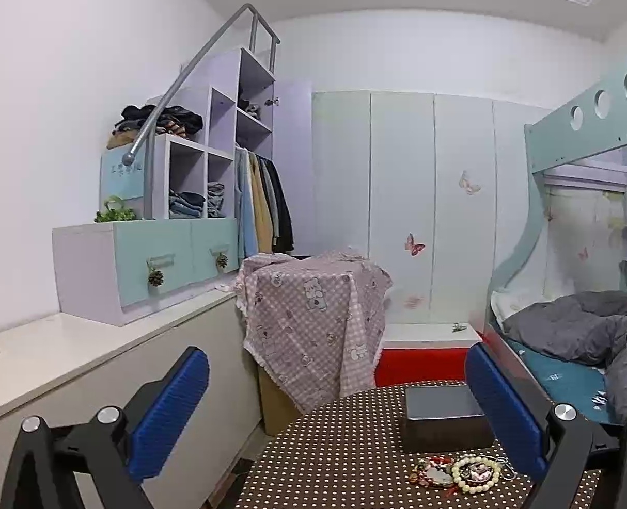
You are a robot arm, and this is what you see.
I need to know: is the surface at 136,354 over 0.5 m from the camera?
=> Yes
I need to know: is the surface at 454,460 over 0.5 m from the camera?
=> No
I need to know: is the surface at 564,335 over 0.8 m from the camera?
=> Yes
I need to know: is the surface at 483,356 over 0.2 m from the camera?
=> No
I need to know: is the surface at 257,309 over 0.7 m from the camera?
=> Yes
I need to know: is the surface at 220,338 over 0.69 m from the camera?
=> Yes
